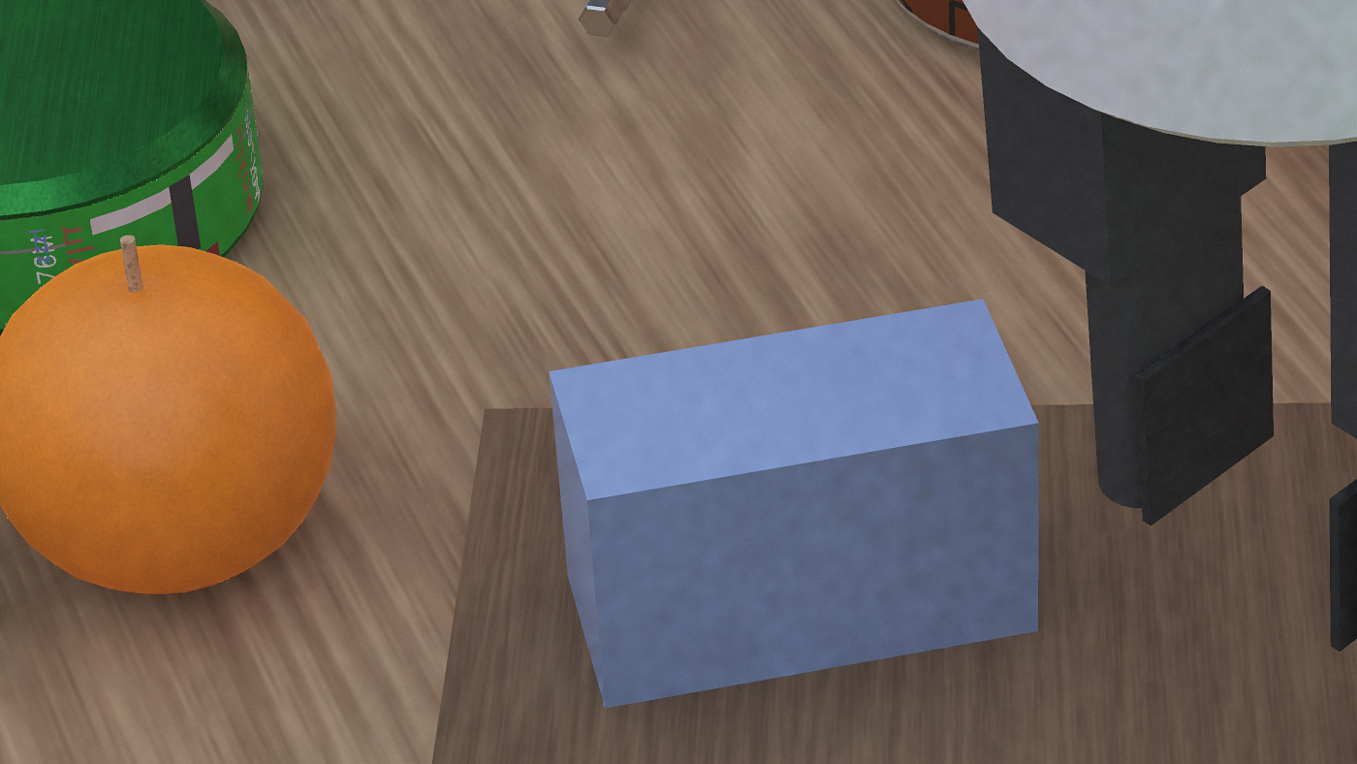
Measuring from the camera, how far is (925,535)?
66.5 cm

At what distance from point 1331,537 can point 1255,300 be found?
0.04 metres

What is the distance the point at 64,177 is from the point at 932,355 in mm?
174

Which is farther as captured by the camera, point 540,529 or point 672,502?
point 540,529

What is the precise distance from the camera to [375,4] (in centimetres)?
84.9

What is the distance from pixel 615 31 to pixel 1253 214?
0.471 ft

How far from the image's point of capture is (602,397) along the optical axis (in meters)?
0.67

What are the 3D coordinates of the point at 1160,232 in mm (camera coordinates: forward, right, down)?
(514, 61, -19)

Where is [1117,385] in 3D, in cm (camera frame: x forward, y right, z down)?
(53.0, 5.7, 0.0)

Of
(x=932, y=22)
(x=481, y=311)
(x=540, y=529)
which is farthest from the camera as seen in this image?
(x=932, y=22)

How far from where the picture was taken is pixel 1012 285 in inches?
29.94

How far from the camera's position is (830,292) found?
762mm

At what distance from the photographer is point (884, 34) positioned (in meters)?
0.83

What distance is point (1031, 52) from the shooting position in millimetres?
452

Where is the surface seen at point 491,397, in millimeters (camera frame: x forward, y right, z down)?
(742, -34, 3)

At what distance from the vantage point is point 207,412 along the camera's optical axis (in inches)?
26.32

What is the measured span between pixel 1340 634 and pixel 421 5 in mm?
374

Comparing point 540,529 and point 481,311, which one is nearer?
point 540,529

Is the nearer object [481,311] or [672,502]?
[672,502]

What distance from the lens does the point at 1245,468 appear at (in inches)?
28.08

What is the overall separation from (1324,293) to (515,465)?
155 mm

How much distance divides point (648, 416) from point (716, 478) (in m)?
0.02

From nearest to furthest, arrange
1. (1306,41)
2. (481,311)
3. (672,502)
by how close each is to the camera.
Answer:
1. (1306,41)
2. (672,502)
3. (481,311)
